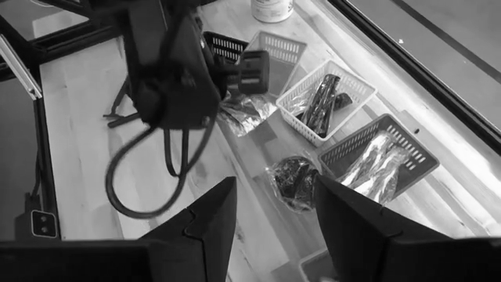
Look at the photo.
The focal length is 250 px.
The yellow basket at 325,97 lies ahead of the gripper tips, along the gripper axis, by 38 centimeters.
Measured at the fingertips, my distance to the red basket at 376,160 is 33 centimeters.
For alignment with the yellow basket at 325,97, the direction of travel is right.
